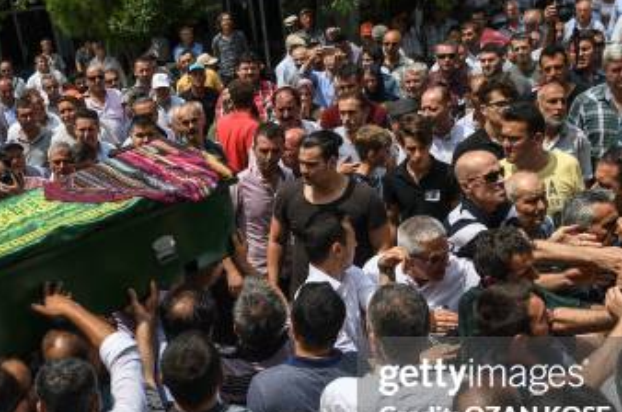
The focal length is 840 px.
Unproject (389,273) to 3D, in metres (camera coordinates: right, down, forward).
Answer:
(0.34, 0.29, 3.64)

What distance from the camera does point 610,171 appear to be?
389cm

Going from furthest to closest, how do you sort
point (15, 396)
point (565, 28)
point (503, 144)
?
1. point (565, 28)
2. point (503, 144)
3. point (15, 396)

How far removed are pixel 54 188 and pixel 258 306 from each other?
1119 mm

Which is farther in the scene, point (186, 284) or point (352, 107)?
point (352, 107)

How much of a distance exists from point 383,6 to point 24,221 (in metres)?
7.96

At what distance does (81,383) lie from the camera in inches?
93.6

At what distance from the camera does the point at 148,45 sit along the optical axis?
45.2 feet

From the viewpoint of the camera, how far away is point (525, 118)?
4.38 meters

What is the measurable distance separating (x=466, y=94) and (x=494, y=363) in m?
4.55

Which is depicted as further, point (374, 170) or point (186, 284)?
point (374, 170)

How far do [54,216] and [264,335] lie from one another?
0.91 m

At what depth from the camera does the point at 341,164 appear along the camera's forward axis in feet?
16.4

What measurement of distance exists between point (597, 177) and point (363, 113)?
6.31 ft

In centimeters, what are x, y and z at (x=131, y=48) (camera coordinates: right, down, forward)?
(-292, -255, 1362)

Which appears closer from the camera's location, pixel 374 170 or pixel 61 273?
pixel 61 273

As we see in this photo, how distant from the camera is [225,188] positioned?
370 cm

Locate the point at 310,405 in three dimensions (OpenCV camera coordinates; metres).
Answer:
(0.00, 0.67, 2.75)

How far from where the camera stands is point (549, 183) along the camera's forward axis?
4.46 m

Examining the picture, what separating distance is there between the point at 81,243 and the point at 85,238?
0.02 meters

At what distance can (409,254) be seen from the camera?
11.1 ft

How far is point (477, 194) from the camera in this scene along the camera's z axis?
3.88 m

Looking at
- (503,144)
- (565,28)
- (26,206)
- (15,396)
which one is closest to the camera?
(15,396)
